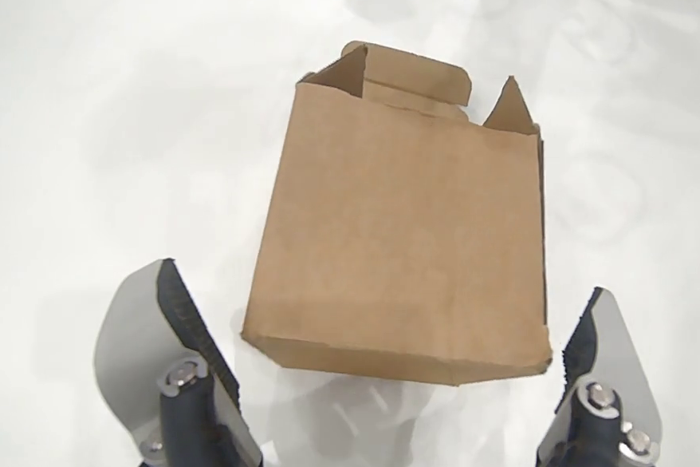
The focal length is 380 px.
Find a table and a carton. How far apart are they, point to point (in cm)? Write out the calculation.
Table: pixel (70, 85), depth: about 18.8 cm
Carton: pixel (405, 244), depth: about 10.3 cm
Gap in the image plane: about 19.4 cm
Depth gap = 18.8 - 10.3 = 8.5 cm
Straight-line distance = sqrt(gap in the image plane^2 + depth gap^2) = sqrt(19.4^2 + 8.5^2) = 21.2 cm
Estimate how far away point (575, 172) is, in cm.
23.2
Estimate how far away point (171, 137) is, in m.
0.189
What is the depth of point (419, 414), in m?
0.169
